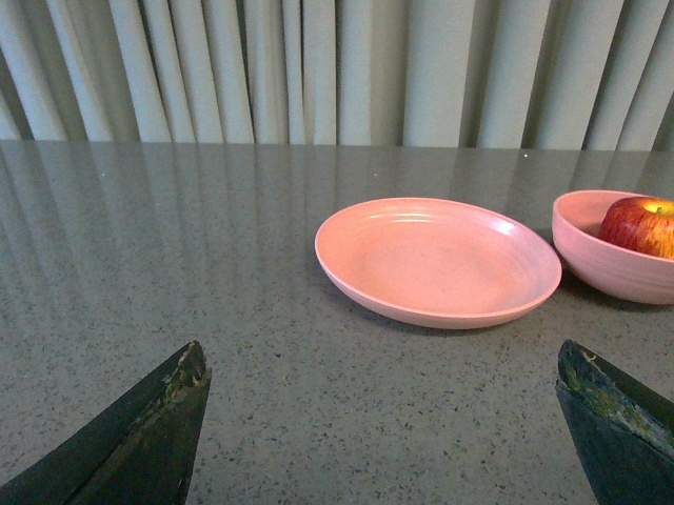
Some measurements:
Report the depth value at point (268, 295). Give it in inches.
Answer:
about 12.6 inches
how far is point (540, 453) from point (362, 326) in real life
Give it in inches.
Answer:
about 5.0 inches
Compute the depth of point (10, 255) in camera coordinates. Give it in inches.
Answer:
about 14.5 inches
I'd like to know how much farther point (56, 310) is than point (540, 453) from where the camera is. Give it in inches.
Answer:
about 3.7 inches
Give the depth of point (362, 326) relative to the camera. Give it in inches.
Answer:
about 11.3 inches
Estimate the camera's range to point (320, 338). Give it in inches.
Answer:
about 10.9 inches
